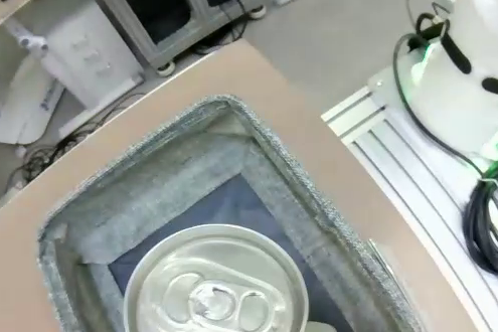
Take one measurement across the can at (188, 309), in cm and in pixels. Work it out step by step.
Actual size ≈ 5.4 cm
Opposite edges: (124, 309), (307, 309)
Size in pixels = 307 - 124 = 183 px
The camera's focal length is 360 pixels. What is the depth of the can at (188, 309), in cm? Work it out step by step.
Depth = focal length · actual size / size in pixels = 360 · 5.4 / 183 = 10.6 cm
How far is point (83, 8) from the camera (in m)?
1.175
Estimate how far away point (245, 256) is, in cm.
11.1
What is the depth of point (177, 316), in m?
0.103
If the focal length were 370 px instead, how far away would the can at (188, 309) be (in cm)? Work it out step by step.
Depth = focal length · actual size / size in pixels = 370 · 5.4 / 183 = 10.9 cm
